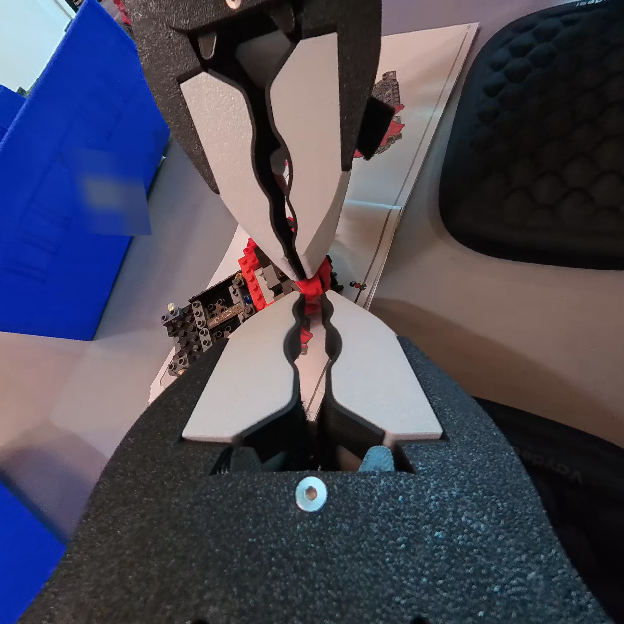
please estimate depth for the surface at (378, 400)
(in centimeters) Number only.
7.2
What's the distance between the surface at (21, 253) and the surface at (342, 231) (centimeters)? Number only.
23.0
How far apart, point to point, are the surface at (337, 213) and the surface at (378, 400) (centimeters)? Number only.
8.4
Report the depth value at the surface at (337, 213). (in centimeters) Number only.
11.9
Estimate how far the surface at (502, 136) lies from the surface at (430, 295) in the physical scene. (in centimeters) Number only.
10.1
Can you tell how far the surface at (342, 231) is from the camera (centimeters)? Number only.
18.9
